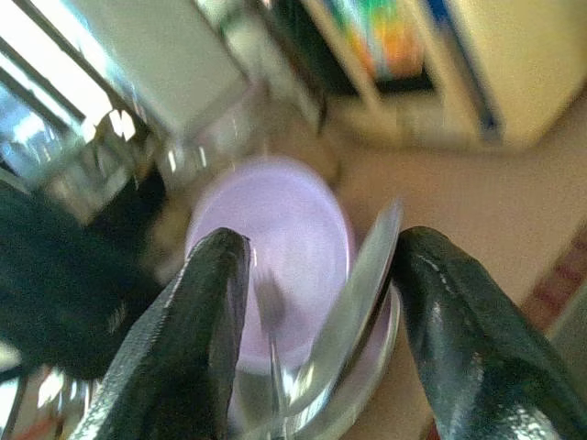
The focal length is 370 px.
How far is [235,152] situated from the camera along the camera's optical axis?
1.152ft

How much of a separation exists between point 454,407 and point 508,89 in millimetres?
235

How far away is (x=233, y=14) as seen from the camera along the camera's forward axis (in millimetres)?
370

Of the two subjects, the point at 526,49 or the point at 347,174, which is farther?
the point at 347,174

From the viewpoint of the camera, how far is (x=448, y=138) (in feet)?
0.945

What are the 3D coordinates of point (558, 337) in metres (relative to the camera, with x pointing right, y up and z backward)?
(0.155, -0.071, -0.212)

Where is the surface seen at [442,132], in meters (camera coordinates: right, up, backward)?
(0.118, 0.066, -0.288)

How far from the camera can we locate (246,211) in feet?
1.014

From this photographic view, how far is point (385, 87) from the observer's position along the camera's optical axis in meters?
0.296

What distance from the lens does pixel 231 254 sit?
0.080 m

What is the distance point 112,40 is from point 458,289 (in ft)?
1.145

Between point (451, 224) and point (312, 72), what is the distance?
20.4 centimetres

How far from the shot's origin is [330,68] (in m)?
0.337

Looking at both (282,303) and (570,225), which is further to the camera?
(282,303)

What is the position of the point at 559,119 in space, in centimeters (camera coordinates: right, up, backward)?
(20.1, 7.3, -27.4)

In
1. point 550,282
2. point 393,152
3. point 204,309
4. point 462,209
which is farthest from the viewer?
point 393,152

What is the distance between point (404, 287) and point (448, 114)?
22.3 cm

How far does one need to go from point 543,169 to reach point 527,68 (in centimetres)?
7.0

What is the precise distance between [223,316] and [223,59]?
333 millimetres

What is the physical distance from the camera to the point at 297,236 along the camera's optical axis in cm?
29.5

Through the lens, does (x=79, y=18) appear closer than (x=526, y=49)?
No

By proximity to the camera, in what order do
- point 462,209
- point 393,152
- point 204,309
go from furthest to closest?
point 393,152
point 462,209
point 204,309

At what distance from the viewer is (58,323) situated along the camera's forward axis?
0.393 metres
